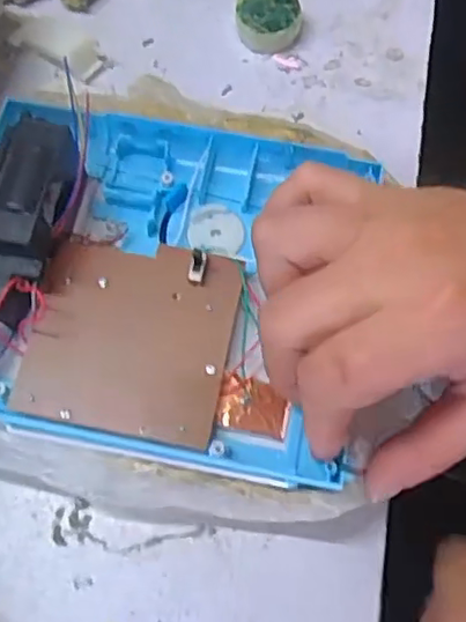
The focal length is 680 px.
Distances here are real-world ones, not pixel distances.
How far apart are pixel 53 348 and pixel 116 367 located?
24 mm

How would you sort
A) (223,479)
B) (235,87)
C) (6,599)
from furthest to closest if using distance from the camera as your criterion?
(235,87), (6,599), (223,479)

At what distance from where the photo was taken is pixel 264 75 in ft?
1.122

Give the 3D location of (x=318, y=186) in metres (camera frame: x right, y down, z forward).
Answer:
(0.031, -0.045, 0.241)

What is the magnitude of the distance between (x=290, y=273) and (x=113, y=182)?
100mm

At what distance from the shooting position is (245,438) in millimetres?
252

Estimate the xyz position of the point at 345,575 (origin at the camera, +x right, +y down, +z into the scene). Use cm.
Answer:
(4.3, 10.1, 26.8)

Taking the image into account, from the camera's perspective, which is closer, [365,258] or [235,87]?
[365,258]

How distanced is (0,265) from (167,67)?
0.153 m

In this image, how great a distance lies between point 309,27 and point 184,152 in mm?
120

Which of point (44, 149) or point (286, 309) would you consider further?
point (44, 149)

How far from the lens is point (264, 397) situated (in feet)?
0.840

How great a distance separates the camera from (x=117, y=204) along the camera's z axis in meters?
0.283

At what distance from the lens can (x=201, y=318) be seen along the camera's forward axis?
0.259 meters

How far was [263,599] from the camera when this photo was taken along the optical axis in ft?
0.871

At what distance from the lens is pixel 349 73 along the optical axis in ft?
1.126

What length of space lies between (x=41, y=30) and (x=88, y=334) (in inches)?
6.90

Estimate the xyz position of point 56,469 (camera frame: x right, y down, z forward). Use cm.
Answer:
(-6.3, 5.6, 24.9)

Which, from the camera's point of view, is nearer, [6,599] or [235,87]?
[6,599]

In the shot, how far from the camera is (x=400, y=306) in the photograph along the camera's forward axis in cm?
20.1

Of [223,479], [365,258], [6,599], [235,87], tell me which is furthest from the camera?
[235,87]

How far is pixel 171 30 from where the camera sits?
353mm

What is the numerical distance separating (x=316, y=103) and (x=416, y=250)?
0.157 m
